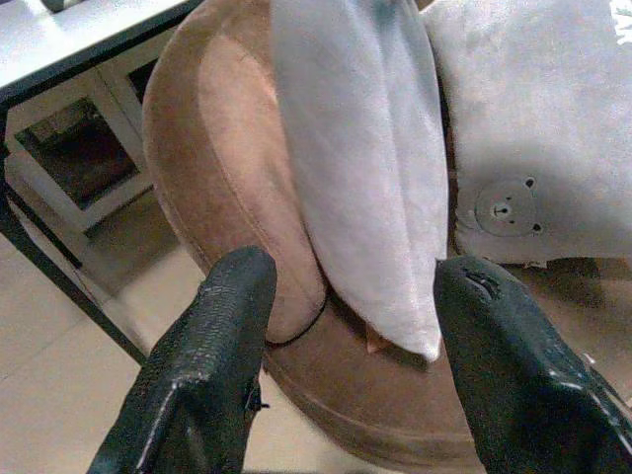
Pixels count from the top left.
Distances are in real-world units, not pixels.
1. how far apart the point at (516, 112) and the point at (295, 253)
Around 0.314 m
2. How far off is the point at (360, 351) from whoever took this picture?
Around 0.558 m
3. How much distance lies between the point at (99, 101) and the point at (360, 351), point to point?
Around 1.072 m
4. Can you tell how far the point at (516, 112) is from the camera?
Around 0.473 m
5. If you stretched a string from the point at (587, 291) straight to the point at (539, 42), how long would it be?
Around 0.323 m
6. Say whether the point at (99, 101) sits closer to the lens than the point at (539, 42) does.
No
7. i need the depth for the point at (349, 134)
Around 0.350 m
8. What distance separates the point at (295, 253) from the camera?
Around 0.507 m
